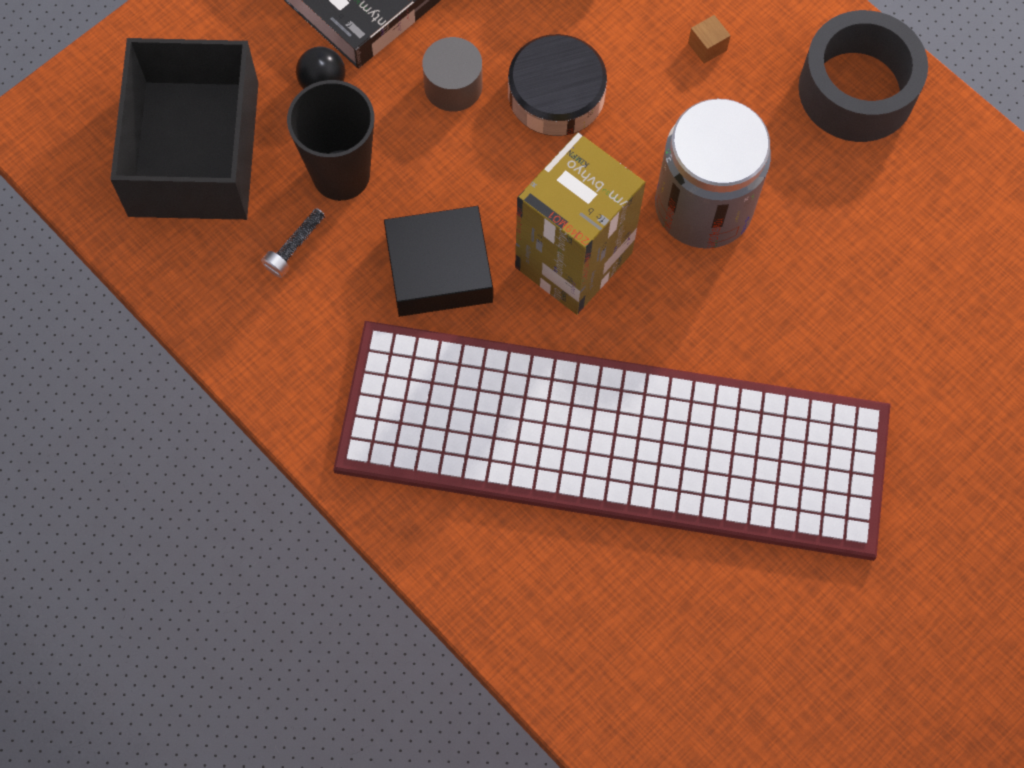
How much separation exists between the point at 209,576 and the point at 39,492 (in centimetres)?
25.3

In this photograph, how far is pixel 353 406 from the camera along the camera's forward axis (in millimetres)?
1328

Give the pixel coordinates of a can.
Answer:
(557,84)

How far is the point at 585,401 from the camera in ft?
4.359

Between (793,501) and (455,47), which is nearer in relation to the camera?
(793,501)

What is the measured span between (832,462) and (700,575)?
140 millimetres

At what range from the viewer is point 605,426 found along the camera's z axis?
52.03 inches

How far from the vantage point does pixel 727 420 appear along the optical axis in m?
1.324

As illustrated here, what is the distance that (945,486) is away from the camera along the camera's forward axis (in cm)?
132.5

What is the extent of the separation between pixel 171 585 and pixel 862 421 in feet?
3.541

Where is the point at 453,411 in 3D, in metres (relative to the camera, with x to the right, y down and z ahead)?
(-0.047, 0.022, 1.325)

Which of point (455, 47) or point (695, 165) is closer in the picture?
point (695, 165)

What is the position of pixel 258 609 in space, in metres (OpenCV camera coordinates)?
(-0.322, 0.286, 2.091)

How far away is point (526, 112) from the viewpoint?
4.616 feet

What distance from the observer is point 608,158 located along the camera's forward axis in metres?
1.275

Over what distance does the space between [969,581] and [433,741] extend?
91.4cm

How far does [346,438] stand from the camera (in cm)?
131.9
